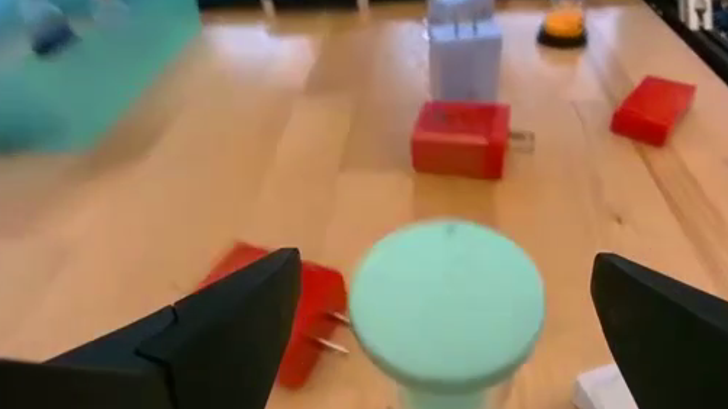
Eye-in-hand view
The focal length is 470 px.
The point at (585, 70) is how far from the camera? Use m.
0.367 m, roughly.
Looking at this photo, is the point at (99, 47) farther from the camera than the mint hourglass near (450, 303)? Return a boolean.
true
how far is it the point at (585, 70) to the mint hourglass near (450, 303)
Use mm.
About 337 mm, straight-line.
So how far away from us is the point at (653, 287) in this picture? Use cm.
8.1 cm.
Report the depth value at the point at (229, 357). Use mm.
Looks like 77 mm.
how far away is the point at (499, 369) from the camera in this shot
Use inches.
Estimated at 3.6 in.
